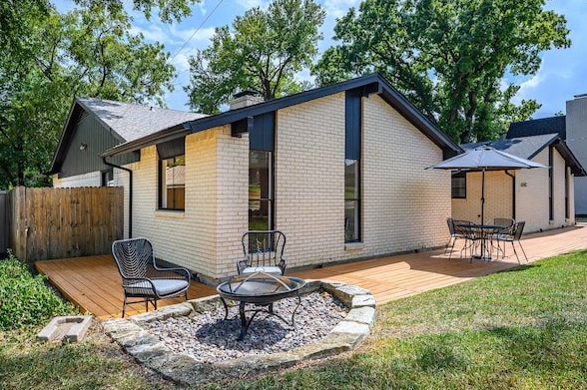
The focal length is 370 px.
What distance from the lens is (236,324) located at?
4291 millimetres

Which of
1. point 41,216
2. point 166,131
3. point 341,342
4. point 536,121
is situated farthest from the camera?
point 536,121

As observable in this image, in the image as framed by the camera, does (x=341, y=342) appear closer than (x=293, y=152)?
Yes

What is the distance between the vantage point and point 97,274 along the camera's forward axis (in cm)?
731

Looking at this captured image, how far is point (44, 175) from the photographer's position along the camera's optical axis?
1718 cm

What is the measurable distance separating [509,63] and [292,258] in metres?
20.7

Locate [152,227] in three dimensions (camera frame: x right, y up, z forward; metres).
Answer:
(-3.16, -0.74, 8.35)

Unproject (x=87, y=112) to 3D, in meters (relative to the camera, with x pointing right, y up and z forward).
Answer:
(-6.75, 2.71, 12.22)

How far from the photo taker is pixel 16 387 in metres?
2.71

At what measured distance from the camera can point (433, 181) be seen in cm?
990

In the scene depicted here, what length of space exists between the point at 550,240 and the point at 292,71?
2050 cm

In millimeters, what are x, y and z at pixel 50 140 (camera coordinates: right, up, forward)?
(-12798, 2889, 19661)

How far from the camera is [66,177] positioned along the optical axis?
15.1m

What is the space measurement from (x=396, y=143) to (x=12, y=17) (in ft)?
27.7

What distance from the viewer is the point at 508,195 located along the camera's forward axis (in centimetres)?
1395

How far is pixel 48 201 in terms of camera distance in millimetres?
8977

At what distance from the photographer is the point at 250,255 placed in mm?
6422

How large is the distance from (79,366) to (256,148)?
4.40 meters

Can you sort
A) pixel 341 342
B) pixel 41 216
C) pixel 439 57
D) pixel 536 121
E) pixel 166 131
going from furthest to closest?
pixel 536 121
pixel 439 57
pixel 41 216
pixel 166 131
pixel 341 342

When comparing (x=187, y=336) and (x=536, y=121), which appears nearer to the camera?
(x=187, y=336)

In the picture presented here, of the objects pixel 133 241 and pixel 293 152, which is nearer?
pixel 133 241

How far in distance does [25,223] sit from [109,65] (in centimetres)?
1582

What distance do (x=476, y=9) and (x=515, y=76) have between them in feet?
21.9
